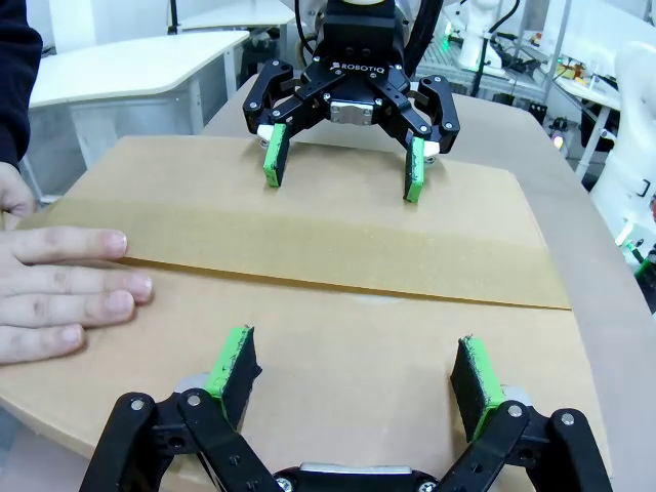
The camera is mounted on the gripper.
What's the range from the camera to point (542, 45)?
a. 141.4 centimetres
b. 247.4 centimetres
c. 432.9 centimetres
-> a. 141.4 centimetres
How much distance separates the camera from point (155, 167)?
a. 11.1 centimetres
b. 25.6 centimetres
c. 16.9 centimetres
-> b. 25.6 centimetres
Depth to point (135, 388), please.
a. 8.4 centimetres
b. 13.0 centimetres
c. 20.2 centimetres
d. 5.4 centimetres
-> b. 13.0 centimetres
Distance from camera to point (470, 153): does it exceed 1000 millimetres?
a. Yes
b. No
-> b. No
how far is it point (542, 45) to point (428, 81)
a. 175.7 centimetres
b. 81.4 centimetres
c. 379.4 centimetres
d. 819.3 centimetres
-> a. 175.7 centimetres
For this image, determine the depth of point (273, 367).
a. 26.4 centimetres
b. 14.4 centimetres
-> b. 14.4 centimetres
